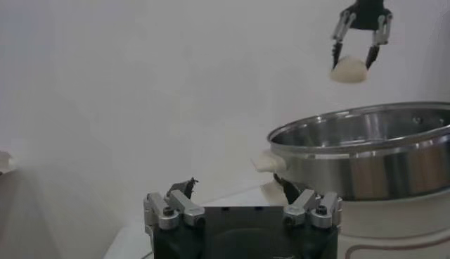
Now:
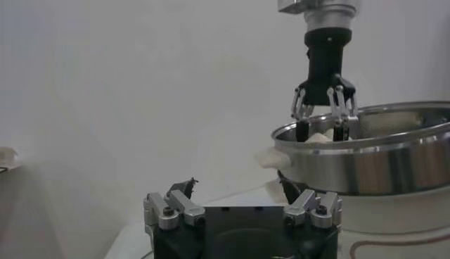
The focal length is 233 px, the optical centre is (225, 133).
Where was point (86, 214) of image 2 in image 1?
[84, 216]
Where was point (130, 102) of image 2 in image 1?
[126, 103]
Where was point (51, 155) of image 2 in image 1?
[47, 157]
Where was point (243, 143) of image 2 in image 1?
[241, 144]
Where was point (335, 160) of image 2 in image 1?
[330, 165]
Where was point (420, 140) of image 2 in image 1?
[417, 144]
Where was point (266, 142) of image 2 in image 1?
[262, 144]
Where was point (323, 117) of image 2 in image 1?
[318, 117]
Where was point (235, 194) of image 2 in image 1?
[233, 195]
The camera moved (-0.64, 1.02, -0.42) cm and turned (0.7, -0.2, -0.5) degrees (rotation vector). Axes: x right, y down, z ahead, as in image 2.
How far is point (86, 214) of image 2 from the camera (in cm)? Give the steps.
In image 1: (84, 216)
Lens distortion: small
With the camera's turn undone = (84, 216) rotated by (-0.7, 0.2, 0.5) degrees = (84, 218)
Disparity in y = 218 − 214 = 4 px, too small to triangulate
Depth ≈ 66.2 cm
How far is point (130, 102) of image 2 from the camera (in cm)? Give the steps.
In image 1: (126, 103)
Lens distortion: small
With the camera's turn undone = (126, 103) rotated by (-0.7, 0.2, 0.5) degrees = (127, 105)
Disparity in x = 127 − 130 = -3 px, too small to triangulate
Depth ≈ 65.2 cm
